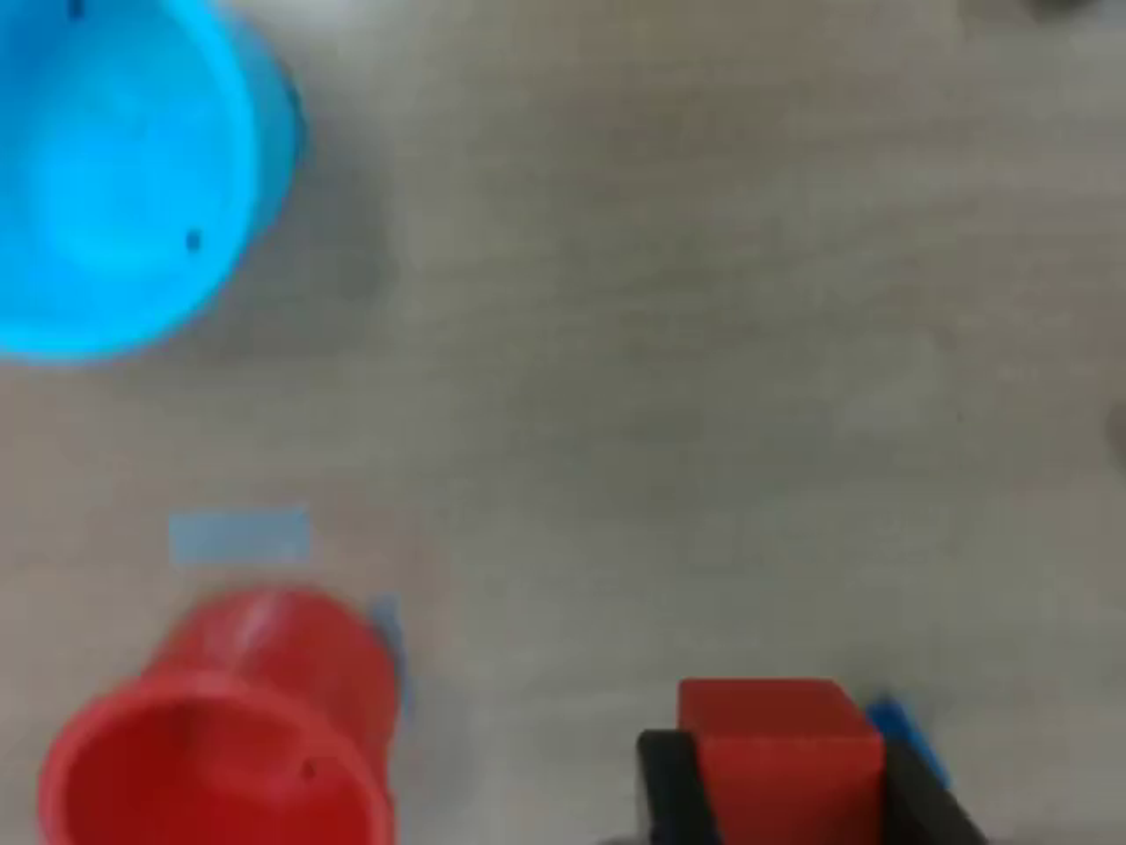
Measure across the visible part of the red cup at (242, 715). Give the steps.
True span ~ 9.0 cm
Opposite edges: (78, 715), (394, 715)
Apparent span = 394 - 78 = 316 px
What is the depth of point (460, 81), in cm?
29.7
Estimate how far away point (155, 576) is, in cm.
34.6
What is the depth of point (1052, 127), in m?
0.303
